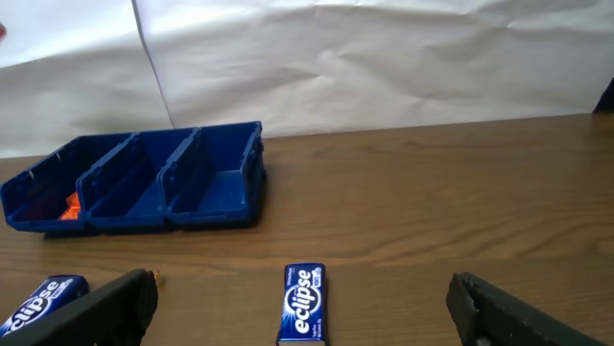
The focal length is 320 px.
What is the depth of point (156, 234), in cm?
39.9
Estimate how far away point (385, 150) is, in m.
0.542
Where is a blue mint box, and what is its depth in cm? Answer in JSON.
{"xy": [303, 312], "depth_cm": 25.6}
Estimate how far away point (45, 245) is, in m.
0.399
